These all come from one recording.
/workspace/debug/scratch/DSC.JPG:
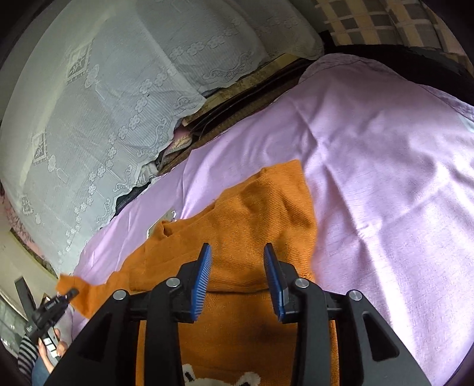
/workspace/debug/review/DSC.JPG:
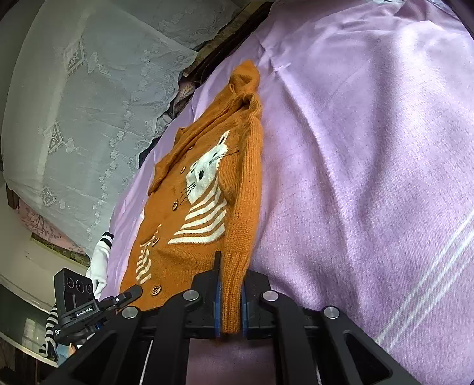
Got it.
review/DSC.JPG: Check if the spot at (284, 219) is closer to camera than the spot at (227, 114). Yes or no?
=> yes
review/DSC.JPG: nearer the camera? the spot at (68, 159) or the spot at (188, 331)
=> Should be the spot at (188, 331).
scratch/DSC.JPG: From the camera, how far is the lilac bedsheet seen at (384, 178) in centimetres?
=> I'd estimate 12.9cm.
